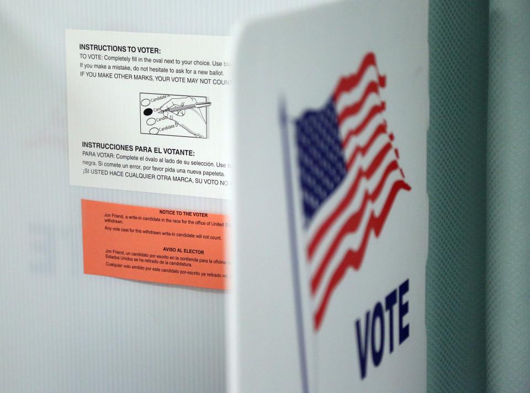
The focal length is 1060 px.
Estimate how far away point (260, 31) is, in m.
0.704
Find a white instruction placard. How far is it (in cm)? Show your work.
Location: (148, 112)
Opposite edges: (67, 36), (229, 185)
Size in the image = √((229 - 67)² + (185 - 36)²) = 220 px
Real size ≈ 26.8 cm
Distance from the camera = focal length × real size / size in the image = 1060 × 26.8 / 220 = 129.1 cm
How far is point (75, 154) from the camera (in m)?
1.333
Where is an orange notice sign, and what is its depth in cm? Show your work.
Location: (155, 244)
Opposite edges: (83, 232), (229, 262)
Size in the image = √((229 - 83)² + (262 - 232)²) = 149 px
Real size ≈ 18.6 cm
Distance from the camera = focal length × real size / size in the image = 1060 × 18.6 / 149 = 132.3 cm
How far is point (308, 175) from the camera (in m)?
0.738
